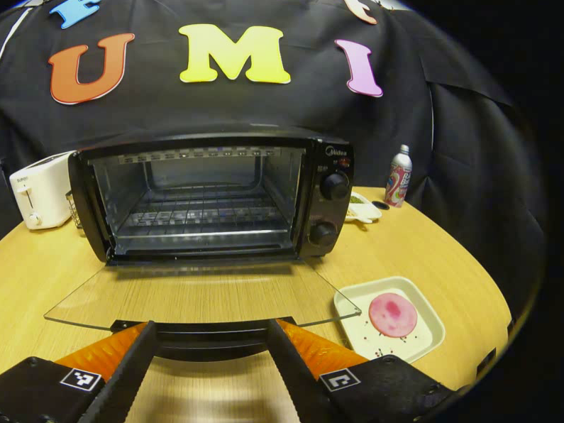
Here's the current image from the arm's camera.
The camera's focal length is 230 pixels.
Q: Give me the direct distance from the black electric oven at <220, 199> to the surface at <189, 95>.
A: The distance is about 15.6 inches.
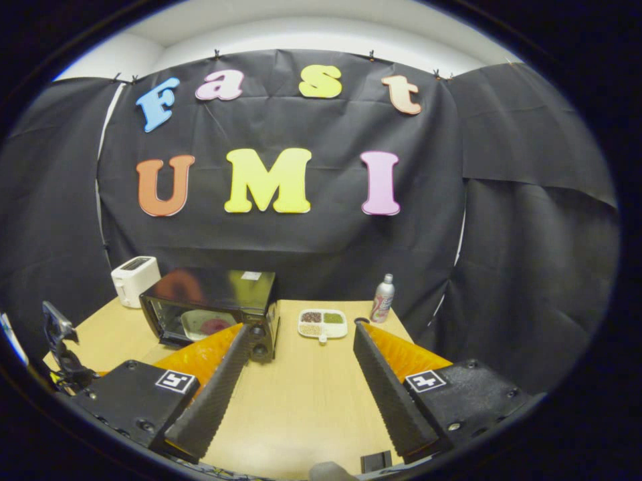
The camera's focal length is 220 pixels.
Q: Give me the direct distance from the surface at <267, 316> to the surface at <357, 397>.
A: The distance is about 12.4 inches.
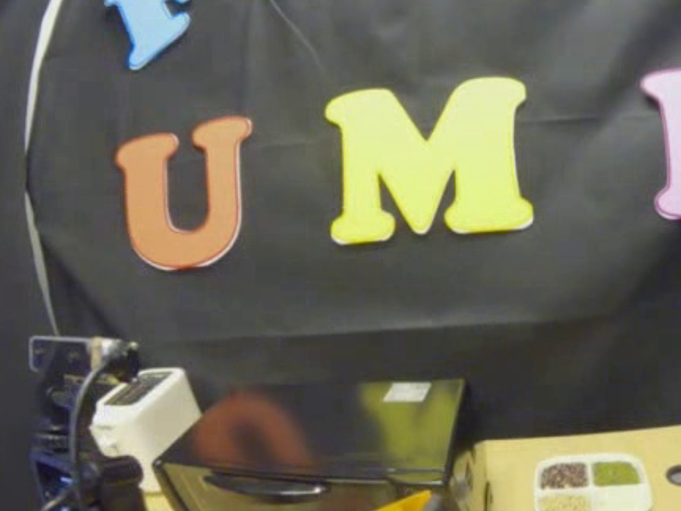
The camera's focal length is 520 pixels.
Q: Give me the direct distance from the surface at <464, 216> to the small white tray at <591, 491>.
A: The distance is about 20.1 inches.
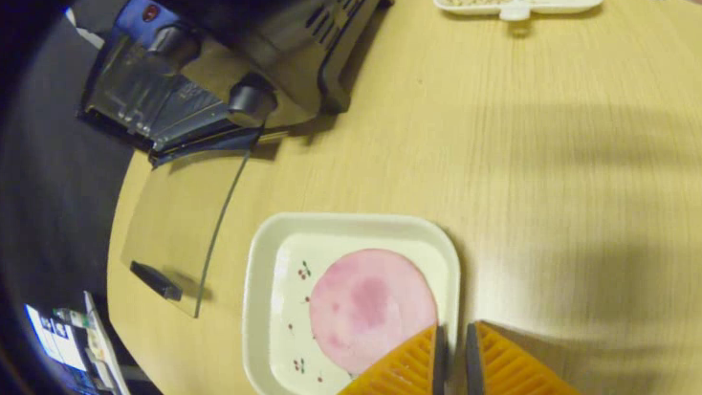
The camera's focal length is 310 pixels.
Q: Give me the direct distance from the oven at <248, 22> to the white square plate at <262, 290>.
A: The distance is about 7.7 inches.
